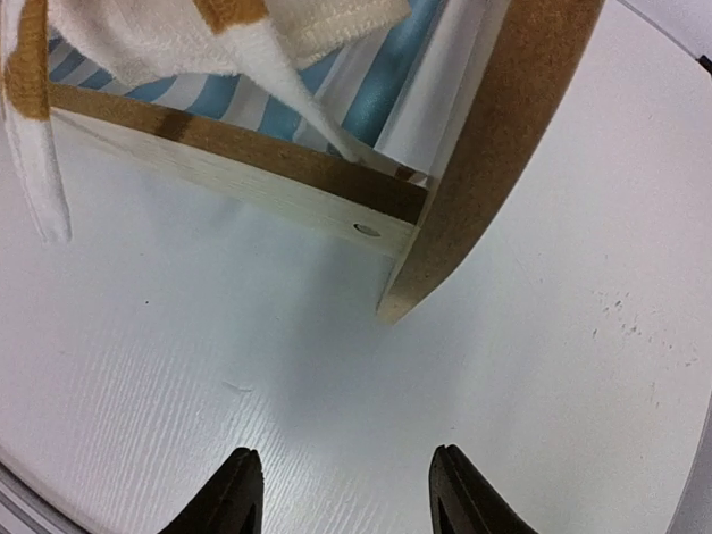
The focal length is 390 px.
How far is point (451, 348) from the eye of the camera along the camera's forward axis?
0.229 metres

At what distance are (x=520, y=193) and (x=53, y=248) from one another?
0.329m

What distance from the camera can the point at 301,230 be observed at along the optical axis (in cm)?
23.4

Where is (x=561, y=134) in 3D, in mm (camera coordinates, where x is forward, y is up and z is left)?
(273, 106, -166)

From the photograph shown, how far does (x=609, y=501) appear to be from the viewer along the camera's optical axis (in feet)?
0.708

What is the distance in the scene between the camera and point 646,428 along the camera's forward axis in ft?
0.755

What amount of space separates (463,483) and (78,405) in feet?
0.784

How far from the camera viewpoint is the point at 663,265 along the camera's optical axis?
26.1 cm

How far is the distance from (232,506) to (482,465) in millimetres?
191

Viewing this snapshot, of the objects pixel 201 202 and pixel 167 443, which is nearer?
pixel 167 443

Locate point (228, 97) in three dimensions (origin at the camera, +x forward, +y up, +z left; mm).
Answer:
(242, 117, 87)

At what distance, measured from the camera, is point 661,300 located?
0.254 metres

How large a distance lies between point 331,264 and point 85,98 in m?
0.161

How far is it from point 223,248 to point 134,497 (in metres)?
0.171

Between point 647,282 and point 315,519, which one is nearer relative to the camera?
point 315,519

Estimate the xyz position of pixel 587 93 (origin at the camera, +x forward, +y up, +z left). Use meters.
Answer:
(0.289, 0.157, -0.211)

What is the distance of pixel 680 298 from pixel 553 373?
157 millimetres

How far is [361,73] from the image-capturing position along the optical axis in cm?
26.0

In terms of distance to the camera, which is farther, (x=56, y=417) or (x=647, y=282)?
(x=647, y=282)

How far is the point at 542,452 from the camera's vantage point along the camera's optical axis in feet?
0.723

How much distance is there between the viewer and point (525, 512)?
21.1cm
